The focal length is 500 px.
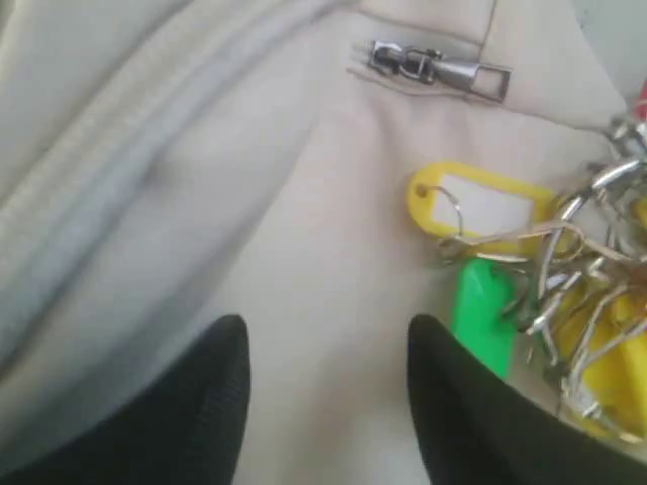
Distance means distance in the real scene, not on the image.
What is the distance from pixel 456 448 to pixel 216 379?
4.2cm

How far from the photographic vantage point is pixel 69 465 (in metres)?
0.063

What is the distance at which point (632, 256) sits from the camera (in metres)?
0.139

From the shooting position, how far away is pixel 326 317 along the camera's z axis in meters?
0.148

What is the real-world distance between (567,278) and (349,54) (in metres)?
0.090

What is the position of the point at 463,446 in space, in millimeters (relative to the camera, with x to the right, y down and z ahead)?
(20, 33, 73)

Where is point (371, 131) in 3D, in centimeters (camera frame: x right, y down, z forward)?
(1.5, -2.8, 15.3)

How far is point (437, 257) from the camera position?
15.1 cm

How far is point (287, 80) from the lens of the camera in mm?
144

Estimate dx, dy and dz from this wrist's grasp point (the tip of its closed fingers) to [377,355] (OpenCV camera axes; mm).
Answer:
(15, 6, 30)

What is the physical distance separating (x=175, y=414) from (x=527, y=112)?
0.426 feet

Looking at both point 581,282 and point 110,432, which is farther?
point 581,282

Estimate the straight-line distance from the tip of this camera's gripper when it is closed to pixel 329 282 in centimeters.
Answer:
3.2

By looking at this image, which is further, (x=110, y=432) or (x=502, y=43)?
(x=502, y=43)

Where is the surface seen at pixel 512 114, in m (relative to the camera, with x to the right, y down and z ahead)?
(0.058, -0.033, 0.153)

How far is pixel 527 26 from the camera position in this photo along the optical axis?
0.498 feet

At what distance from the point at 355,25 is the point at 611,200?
8.9 cm

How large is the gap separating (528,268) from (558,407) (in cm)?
4.1

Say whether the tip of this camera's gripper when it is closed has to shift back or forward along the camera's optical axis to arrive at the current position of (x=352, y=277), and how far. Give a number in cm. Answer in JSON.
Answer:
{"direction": "forward", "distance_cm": 3.0}

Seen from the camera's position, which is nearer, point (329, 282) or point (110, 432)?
point (110, 432)

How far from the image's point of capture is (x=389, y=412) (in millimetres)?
149

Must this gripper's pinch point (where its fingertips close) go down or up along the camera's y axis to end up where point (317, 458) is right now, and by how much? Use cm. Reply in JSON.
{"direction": "down", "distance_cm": 3.6}

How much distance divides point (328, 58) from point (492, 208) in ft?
0.217

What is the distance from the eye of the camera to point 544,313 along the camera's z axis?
0.458ft

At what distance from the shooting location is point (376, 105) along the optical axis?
0.153 metres
